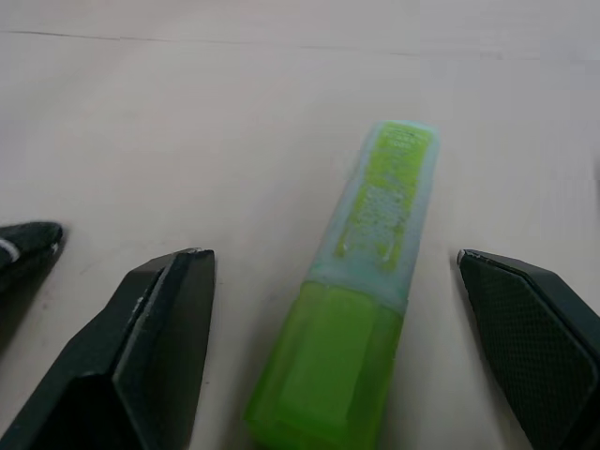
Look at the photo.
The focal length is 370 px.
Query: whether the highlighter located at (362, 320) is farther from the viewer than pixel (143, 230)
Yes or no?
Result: no
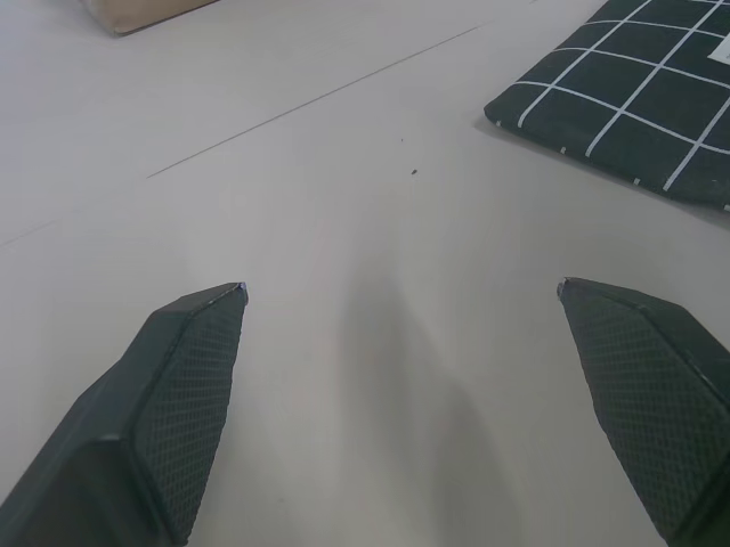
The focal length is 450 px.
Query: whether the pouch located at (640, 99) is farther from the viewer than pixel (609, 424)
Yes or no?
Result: yes
